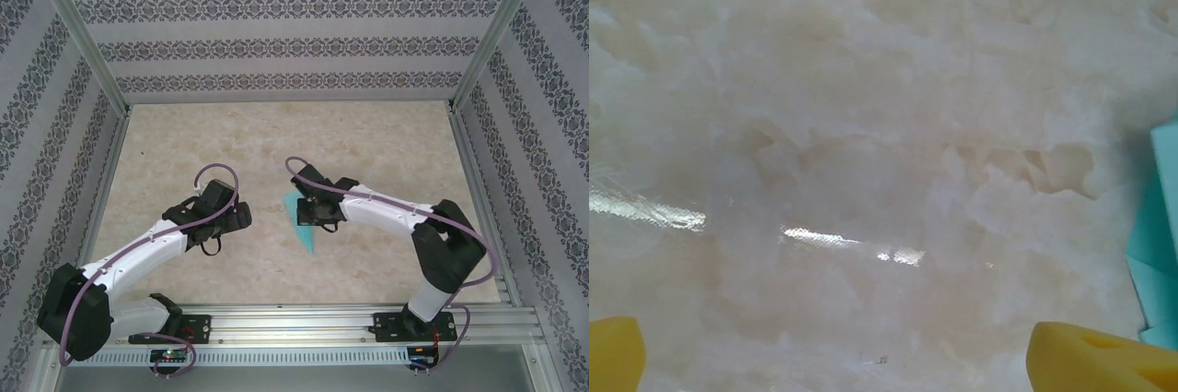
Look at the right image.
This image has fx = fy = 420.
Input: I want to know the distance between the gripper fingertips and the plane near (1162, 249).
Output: 20.7 centimeters
